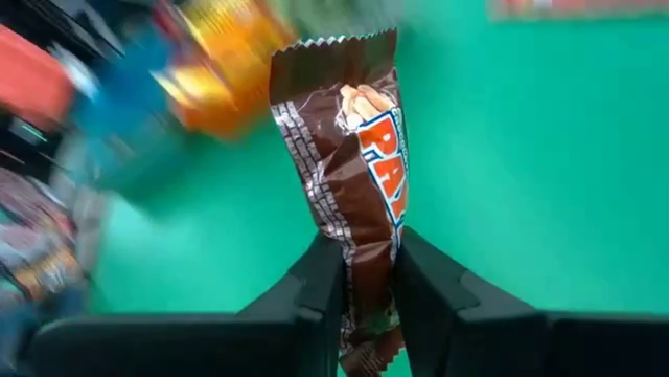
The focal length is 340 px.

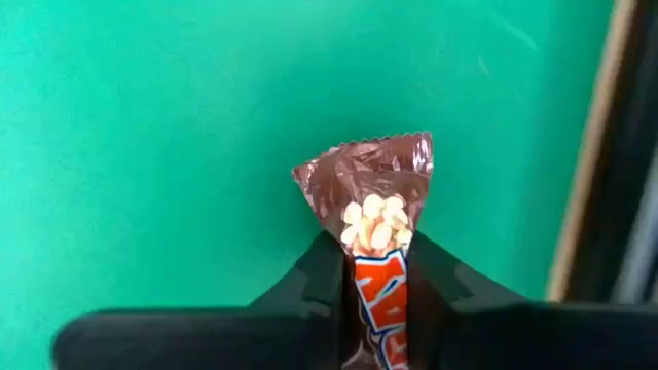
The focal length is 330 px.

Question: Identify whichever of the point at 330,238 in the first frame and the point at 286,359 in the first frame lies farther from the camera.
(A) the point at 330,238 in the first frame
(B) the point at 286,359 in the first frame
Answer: (A) the point at 330,238 in the first frame

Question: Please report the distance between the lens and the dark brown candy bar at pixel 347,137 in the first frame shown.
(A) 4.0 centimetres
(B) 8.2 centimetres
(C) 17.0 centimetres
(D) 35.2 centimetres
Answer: (B) 8.2 centimetres

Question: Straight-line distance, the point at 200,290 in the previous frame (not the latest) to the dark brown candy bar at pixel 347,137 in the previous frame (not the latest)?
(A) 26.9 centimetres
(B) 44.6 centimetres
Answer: (A) 26.9 centimetres

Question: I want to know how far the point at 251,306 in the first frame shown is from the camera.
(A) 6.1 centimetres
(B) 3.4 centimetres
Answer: (A) 6.1 centimetres

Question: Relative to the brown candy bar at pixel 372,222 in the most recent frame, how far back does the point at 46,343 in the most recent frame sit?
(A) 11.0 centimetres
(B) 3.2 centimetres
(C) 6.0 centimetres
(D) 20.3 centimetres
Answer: (B) 3.2 centimetres

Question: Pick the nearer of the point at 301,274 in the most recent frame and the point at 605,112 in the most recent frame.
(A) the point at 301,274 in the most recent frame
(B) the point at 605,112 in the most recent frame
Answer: (A) the point at 301,274 in the most recent frame

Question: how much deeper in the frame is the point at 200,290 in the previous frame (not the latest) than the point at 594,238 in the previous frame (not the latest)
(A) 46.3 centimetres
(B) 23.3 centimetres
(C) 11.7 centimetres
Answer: (C) 11.7 centimetres

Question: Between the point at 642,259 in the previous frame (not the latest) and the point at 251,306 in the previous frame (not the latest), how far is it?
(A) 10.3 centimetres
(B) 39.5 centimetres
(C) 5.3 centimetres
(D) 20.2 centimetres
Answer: (D) 20.2 centimetres

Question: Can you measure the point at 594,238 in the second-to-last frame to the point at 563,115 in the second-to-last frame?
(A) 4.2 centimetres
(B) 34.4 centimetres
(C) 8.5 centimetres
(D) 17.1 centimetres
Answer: (C) 8.5 centimetres

